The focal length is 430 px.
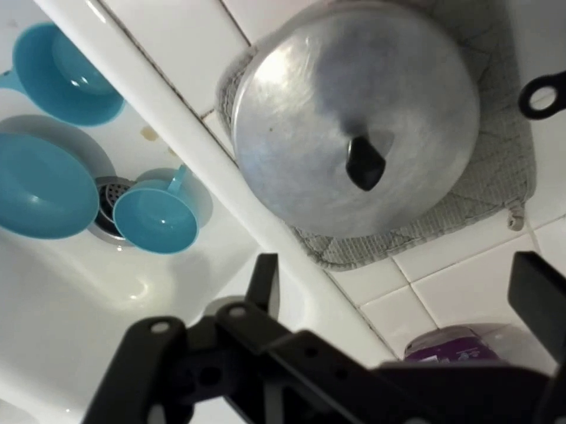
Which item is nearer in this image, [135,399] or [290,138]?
[135,399]

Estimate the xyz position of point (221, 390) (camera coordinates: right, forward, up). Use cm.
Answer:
(-1.6, 11.7, -4.8)

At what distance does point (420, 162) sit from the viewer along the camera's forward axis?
0.265 metres

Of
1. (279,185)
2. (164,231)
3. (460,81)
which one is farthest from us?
(164,231)

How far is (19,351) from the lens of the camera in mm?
533

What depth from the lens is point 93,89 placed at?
441 millimetres

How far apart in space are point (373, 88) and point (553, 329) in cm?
15.6

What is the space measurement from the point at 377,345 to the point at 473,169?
0.213 meters

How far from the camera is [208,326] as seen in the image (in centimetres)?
11.7

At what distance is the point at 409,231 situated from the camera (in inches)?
13.05

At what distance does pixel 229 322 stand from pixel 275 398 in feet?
0.076

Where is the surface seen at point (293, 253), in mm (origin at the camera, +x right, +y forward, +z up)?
(9, 352, -34)

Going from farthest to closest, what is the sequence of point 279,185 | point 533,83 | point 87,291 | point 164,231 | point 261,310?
point 87,291
point 164,231
point 279,185
point 533,83
point 261,310

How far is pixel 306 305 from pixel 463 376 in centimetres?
30.1

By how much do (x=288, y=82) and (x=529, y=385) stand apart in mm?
192

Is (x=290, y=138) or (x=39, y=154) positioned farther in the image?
(x=39, y=154)

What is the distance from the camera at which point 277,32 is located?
248mm

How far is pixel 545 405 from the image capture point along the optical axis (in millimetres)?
71

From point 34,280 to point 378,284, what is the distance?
460 mm

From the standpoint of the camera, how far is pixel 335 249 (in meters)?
0.346

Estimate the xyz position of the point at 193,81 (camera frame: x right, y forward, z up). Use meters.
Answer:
(-0.055, 0.277, 0.082)

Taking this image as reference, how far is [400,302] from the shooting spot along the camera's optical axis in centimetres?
39.5
